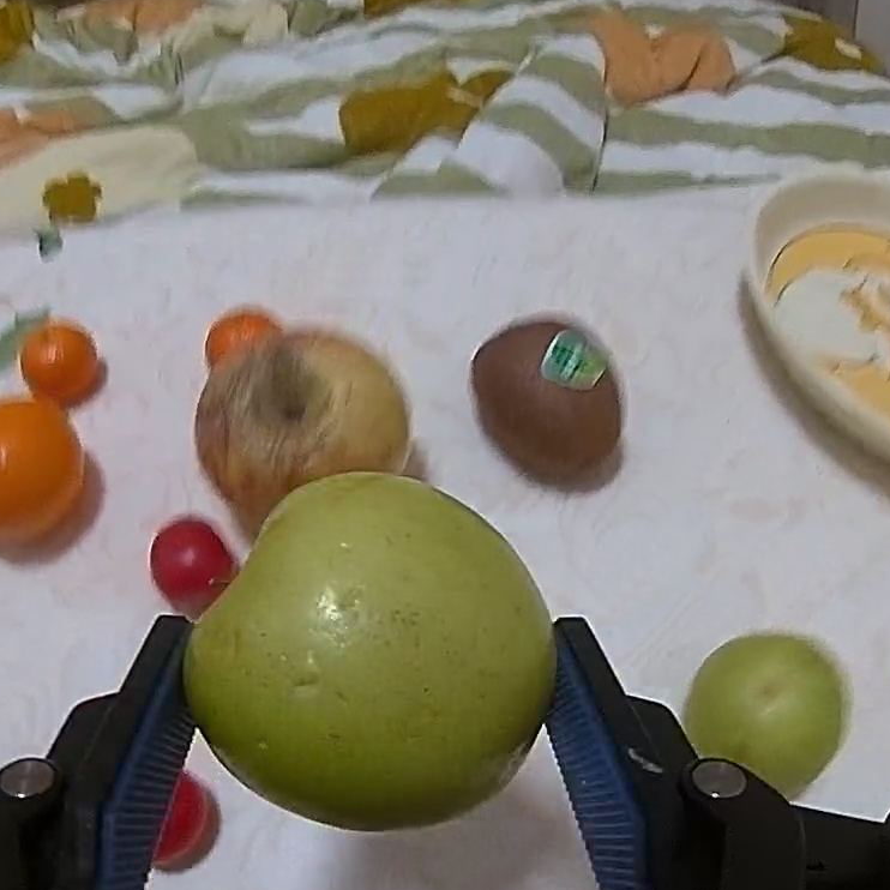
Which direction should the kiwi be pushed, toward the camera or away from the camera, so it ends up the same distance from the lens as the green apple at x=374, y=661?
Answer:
toward the camera
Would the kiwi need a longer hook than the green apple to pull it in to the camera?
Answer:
yes
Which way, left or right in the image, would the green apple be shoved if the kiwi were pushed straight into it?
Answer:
left
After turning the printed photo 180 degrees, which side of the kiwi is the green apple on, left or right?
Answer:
right
